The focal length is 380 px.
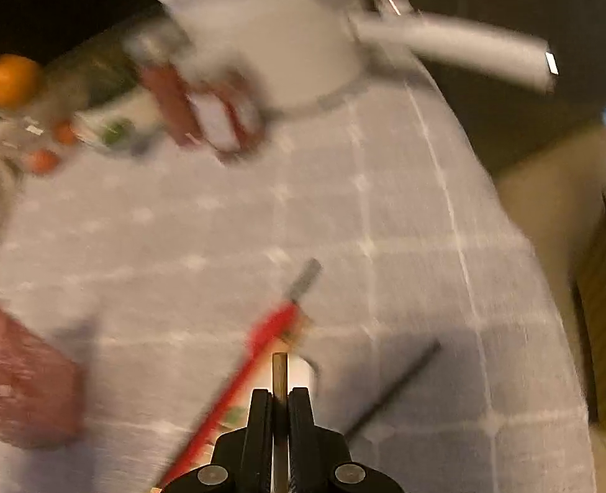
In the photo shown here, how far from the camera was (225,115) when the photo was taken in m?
0.340

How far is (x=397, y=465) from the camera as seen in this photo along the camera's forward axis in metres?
0.189

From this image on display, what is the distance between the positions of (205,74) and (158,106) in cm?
10.7

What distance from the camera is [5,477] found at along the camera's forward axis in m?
0.210

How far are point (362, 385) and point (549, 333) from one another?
0.447 ft

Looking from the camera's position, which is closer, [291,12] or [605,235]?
[291,12]

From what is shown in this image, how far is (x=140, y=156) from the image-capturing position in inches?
17.28

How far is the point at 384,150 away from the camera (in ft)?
1.169

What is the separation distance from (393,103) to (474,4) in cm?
20.5

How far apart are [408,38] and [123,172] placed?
13.80 inches

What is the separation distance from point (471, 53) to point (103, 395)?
42.8 cm

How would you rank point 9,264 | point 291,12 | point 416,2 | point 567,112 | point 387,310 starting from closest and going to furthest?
point 387,310, point 291,12, point 9,264, point 416,2, point 567,112

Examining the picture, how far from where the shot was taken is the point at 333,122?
39.8cm

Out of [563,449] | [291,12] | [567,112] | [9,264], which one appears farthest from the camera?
[567,112]

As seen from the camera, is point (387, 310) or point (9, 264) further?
point (9, 264)

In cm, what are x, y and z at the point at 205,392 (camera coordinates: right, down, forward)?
(-6.7, 9.9, 24.1)

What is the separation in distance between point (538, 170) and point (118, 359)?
2.844ft

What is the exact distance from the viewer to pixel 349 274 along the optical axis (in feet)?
0.919

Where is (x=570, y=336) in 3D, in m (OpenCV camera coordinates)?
(0.442, 0.128, 0.503)

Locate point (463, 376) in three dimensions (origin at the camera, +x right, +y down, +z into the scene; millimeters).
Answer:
(102, 78, 215)

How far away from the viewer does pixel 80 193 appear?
1.384 feet

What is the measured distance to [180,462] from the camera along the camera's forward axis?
0.206 m

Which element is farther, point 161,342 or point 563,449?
point 161,342
